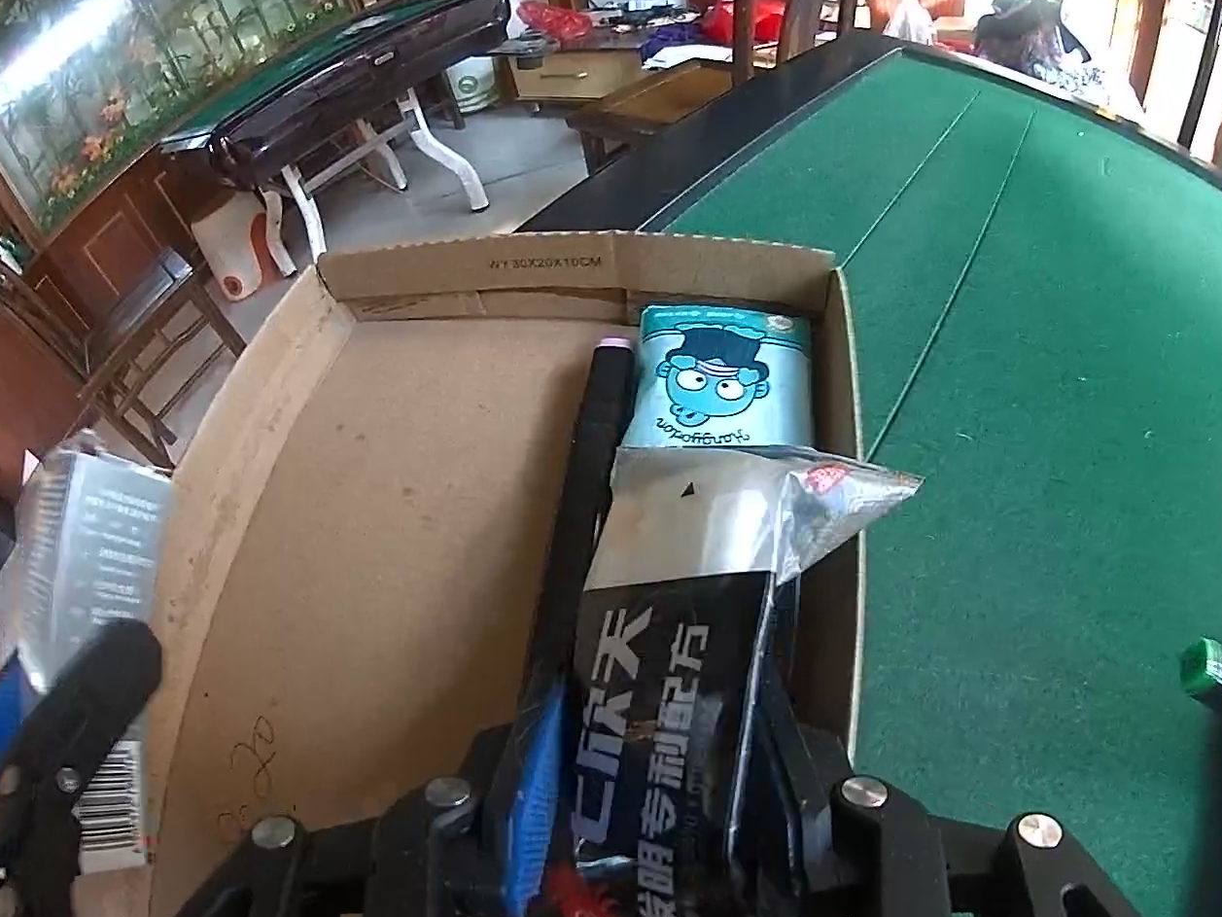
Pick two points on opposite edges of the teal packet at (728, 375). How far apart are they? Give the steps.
Physical span ≈ 5.0 cm
Edges: (639, 375), (810, 375)
Apparent span = 810 − 639 = 171 px
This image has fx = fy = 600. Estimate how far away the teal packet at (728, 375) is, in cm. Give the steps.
Distance = focal length × physical span / apparent span = 600 × 5.0 / 171 = 17.5 cm
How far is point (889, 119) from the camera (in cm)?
31.2
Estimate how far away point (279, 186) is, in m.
1.263
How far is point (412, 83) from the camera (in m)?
1.113
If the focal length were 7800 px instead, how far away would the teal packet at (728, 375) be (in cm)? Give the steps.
Distance = focal length × physical span / apparent span = 7800 × 5.0 / 171 = 228.1 cm
